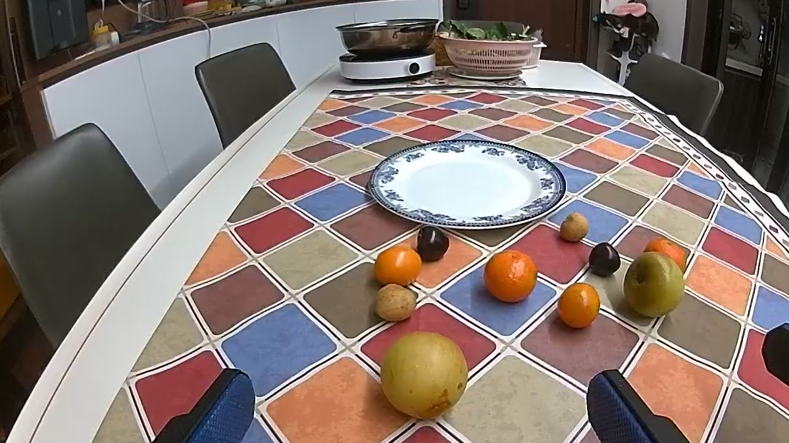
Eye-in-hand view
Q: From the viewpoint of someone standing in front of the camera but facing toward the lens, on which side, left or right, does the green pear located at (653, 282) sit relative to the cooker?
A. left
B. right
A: A.
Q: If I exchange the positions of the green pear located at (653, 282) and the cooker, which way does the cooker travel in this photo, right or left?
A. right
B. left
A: A.
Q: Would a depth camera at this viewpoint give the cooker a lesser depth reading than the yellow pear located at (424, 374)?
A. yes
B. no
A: B.
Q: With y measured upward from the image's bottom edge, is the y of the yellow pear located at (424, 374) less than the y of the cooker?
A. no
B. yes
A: B.
